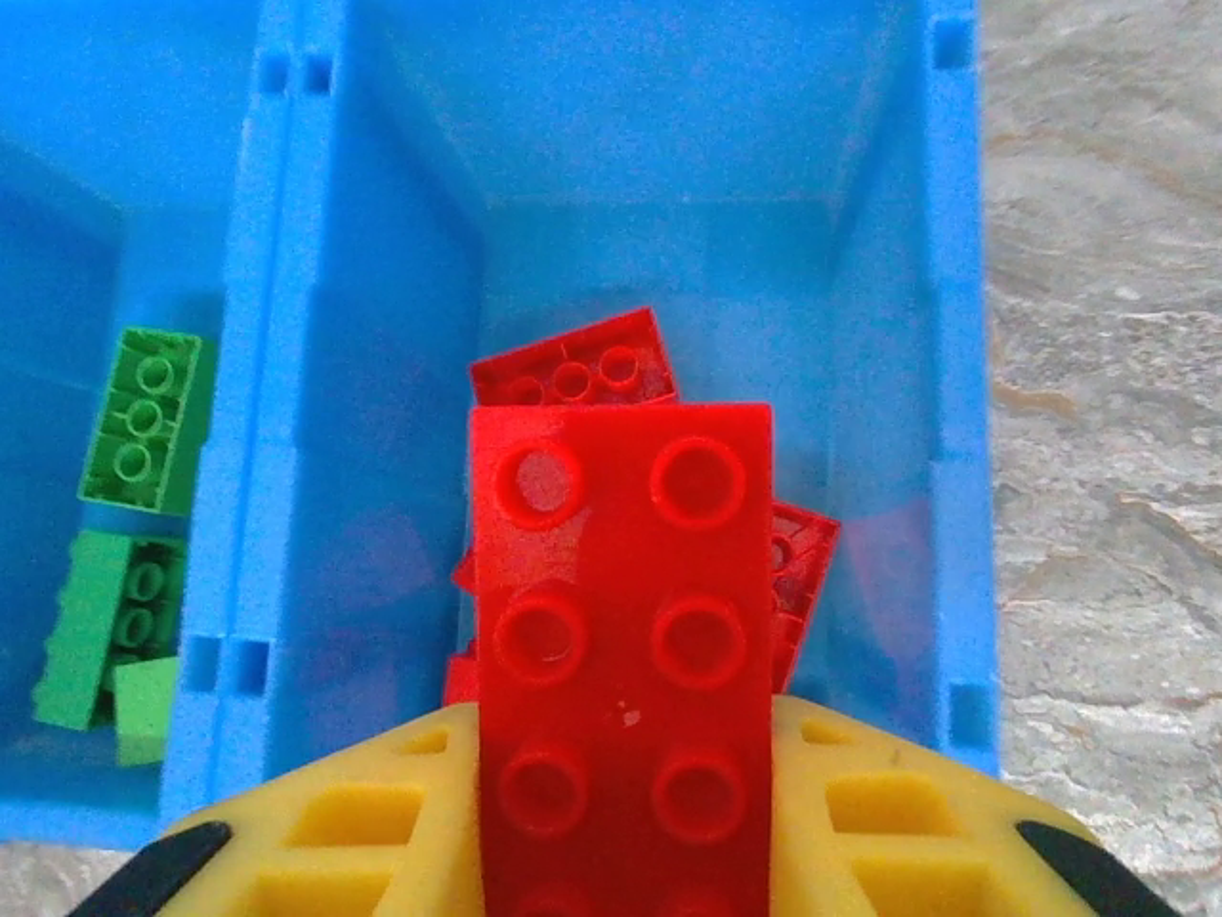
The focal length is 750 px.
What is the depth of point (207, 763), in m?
0.150
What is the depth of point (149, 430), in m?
0.267
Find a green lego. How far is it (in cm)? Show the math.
Location: (149, 434)
Edges: (133, 506), (171, 332)
Span in the image = √((171 − 133)² + (506 − 332)²) = 178 px
True span ≈ 6.3 cm
Distance from the camera = focal length × true span / span in the image = 750 × 6.3 / 178 = 26.5 cm
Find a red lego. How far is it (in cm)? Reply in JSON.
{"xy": [804, 535], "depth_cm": 22.8}
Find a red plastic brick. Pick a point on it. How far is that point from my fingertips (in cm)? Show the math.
Where the fingertips would meet: at (622, 741), depth ≈ 9.3 cm
Red plastic brick: at (625, 516), depth ≈ 7.4 cm
Ahead = object depth − fingertip depth = 7.4 − 9.3 = -1.9 cm
Right of the fingertips ≈ 0.0 cm
Down from the fingertips ≈ -3.0 cm
Distance = √(ahead² + right² + down²) = √((-1.9)² + 0.0² + (-3.0)²) = 3.6 cm
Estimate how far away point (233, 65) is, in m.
0.206
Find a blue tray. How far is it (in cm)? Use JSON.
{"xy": [375, 191], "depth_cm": 18.8}
